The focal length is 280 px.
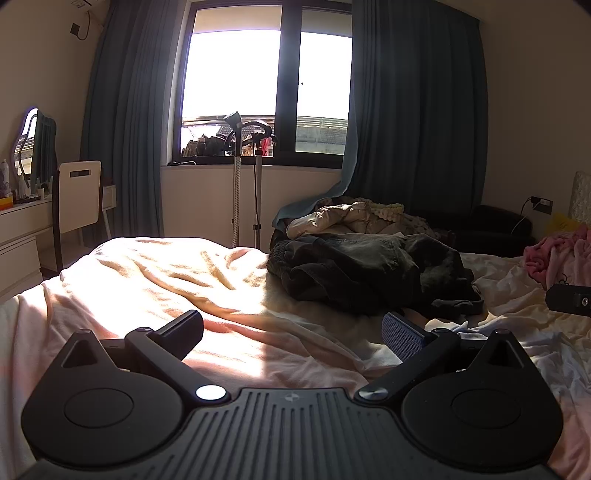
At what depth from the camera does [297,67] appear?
1.712 m

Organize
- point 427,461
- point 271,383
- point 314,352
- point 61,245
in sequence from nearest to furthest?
point 427,461 → point 271,383 → point 314,352 → point 61,245

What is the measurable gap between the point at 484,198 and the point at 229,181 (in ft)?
6.452

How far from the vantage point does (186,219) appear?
1.811 m

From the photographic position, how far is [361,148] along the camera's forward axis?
166.7cm

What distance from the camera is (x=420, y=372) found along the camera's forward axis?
0.067 metres

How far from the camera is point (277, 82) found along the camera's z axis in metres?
1.743

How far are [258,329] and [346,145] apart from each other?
1538mm

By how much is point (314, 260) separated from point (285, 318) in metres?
0.123

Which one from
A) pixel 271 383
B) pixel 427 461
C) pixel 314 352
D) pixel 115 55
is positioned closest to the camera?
pixel 427 461

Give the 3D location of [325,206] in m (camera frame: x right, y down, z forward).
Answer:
(0.180, -0.208, 1.424)

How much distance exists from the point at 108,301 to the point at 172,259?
19.4 centimetres

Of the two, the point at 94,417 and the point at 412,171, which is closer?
the point at 94,417

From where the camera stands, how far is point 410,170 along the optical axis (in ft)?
5.664

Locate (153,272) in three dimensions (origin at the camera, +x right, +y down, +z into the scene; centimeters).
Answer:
(-27.4, 5.2, 50.0)

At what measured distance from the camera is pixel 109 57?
1369 mm

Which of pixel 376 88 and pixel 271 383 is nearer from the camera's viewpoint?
pixel 271 383

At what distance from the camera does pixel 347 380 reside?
316 mm

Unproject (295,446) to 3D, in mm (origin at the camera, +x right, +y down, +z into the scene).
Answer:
(1, 39, 44)

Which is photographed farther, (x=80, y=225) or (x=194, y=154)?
(x=194, y=154)

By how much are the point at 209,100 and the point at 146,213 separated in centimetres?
96.3

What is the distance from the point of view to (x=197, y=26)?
1610 millimetres

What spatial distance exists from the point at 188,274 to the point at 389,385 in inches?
19.83
